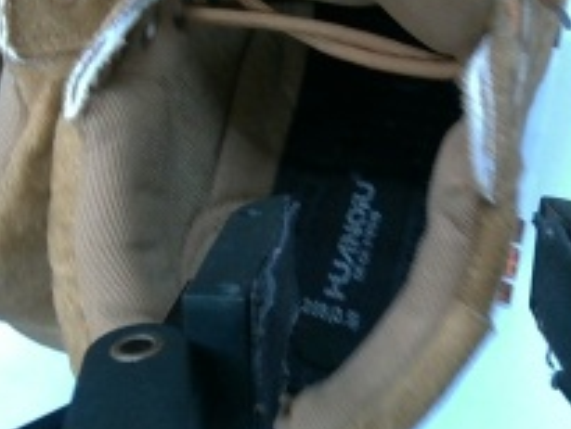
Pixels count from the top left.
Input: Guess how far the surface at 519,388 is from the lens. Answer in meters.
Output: 0.394
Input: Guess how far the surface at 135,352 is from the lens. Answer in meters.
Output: 0.072
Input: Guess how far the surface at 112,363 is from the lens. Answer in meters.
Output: 0.069
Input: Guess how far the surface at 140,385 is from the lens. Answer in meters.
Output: 0.065
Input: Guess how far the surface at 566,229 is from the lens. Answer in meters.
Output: 0.085
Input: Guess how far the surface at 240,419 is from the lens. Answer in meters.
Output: 0.076
